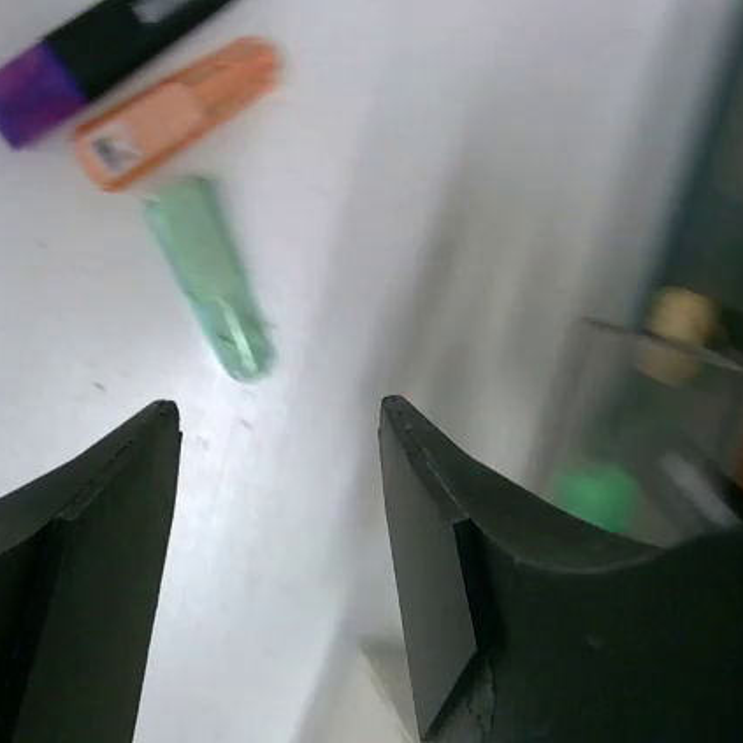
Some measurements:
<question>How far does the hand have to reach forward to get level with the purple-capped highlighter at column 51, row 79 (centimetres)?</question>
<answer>14.1 centimetres</answer>
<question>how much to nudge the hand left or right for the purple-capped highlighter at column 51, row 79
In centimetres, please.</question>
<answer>left: 8.2 centimetres</answer>
